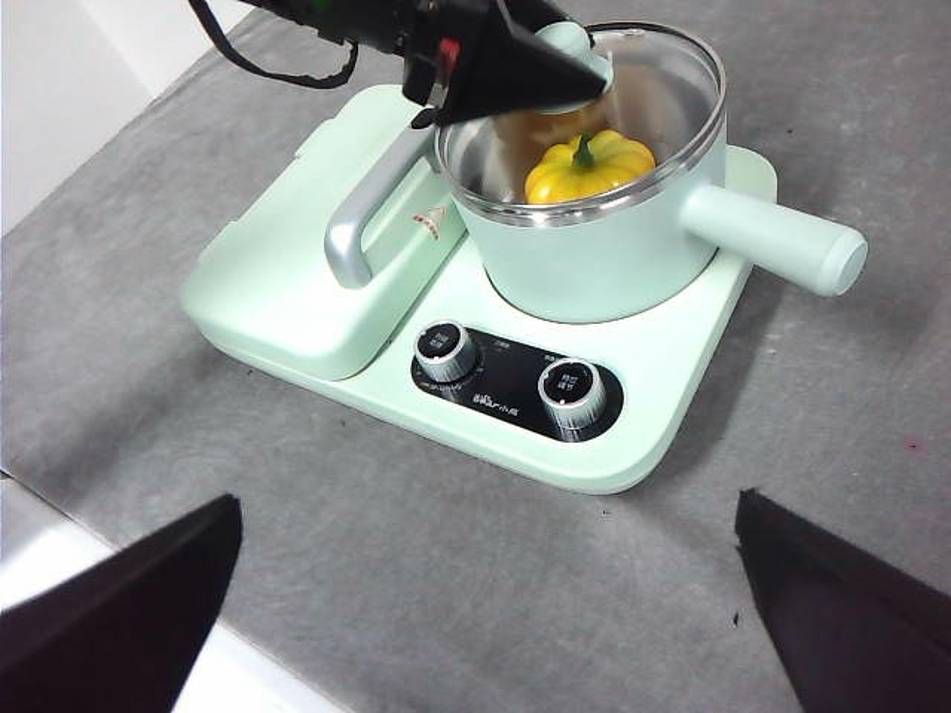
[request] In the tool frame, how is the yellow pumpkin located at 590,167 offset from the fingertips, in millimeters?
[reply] Right 60 mm, up 33 mm, forward 300 mm.
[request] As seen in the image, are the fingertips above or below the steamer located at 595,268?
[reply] Below.
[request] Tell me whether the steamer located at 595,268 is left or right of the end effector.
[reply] Right.
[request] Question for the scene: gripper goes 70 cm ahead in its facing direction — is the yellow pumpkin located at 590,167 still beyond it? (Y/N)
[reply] N.
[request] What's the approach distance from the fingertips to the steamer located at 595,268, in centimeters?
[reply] Approximately 23.8 cm.
